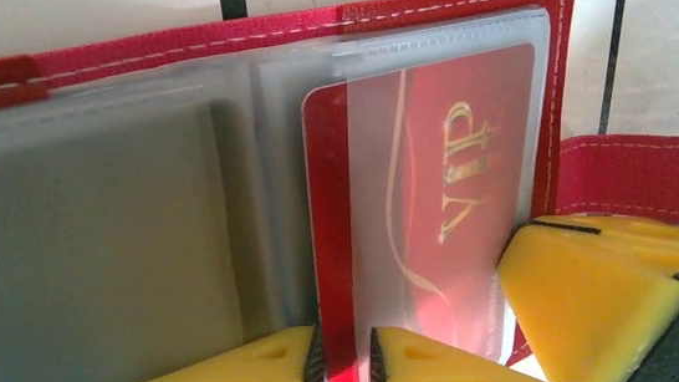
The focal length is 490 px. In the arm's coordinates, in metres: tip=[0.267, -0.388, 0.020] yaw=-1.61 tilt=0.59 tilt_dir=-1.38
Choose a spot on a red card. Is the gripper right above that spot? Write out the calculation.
Red card: pixel (420, 144)
Going straight down, the gripper lands at: (347, 348)
Offset right in the image: about 0.013 m
Offset up in the image: about 0.039 m
Image right, in the arm's axes = (cos(yaw), sin(yaw)) = (cos(-1.61), sin(-1.61)) = (-0.039, -0.999)
Image up, in the arm's axes = (-sin(yaw), cos(yaw)) = (0.999, -0.039)
Move = offset right * image right + offset up * image up = 0.013 * (-0.039, -0.999) + 0.039 * (0.999, -0.039) = (0.038, -0.015) m
New position = tip + move = (0.267, -0.388) + (0.038, -0.015) = (0.305, -0.403) m
Distance to move = sqrt(0.038^2 + (-0.015)^2) = 0.041 m
Lined up (within 0.02 m)? 0.041 >= 0.02, so no
